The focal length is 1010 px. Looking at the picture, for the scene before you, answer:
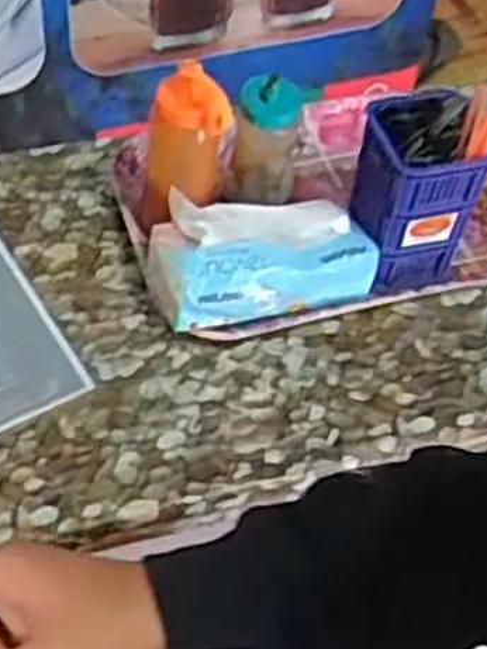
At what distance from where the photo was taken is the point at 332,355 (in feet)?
3.25

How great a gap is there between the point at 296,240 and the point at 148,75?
2.386 ft

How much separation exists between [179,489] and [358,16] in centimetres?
110.2

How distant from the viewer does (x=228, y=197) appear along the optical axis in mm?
1017

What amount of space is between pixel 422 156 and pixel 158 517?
1.291 ft

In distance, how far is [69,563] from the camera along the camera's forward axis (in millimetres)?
500

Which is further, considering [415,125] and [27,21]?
[27,21]

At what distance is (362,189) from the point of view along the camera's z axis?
0.99m

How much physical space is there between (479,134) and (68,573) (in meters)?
0.60

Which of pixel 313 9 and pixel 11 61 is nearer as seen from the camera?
pixel 11 61

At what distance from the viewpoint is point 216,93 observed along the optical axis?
0.91 meters

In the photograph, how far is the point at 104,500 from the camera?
86.5 centimetres

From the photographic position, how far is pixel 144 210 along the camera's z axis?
106.9 cm

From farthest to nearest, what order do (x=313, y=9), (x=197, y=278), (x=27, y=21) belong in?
(x=313, y=9) > (x=27, y=21) > (x=197, y=278)

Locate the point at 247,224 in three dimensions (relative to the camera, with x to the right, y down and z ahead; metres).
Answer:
(0.003, -0.097, 0.983)

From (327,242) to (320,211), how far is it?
1.65 inches

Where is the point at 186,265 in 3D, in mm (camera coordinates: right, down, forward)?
(-53, -54, 932)

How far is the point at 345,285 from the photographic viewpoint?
985 millimetres

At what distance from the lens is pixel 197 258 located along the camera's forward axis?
3.050 ft

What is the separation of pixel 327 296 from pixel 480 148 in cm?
19.6

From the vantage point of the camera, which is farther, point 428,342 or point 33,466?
point 428,342

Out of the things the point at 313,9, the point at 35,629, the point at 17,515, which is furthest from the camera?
the point at 313,9

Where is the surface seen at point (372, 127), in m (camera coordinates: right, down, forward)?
(0.117, -0.181, 0.941)
